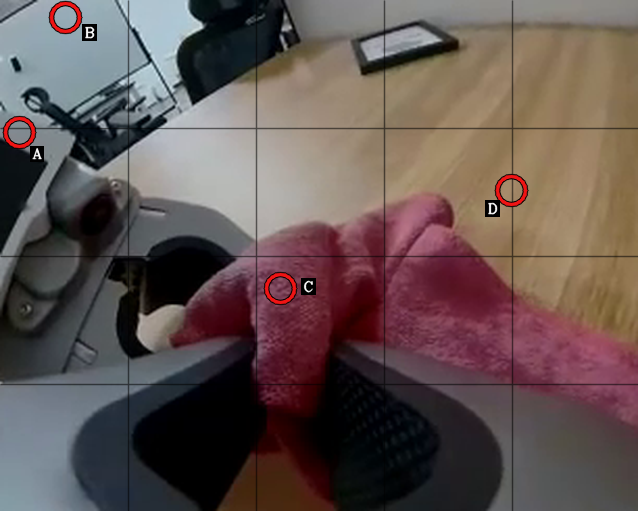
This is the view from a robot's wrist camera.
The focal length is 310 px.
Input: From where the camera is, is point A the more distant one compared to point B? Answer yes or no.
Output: No.
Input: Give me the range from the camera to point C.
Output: It's roughly 0.105 m from the lens.
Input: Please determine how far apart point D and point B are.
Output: Estimated: 2.882 m.
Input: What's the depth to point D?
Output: That's 0.193 m.
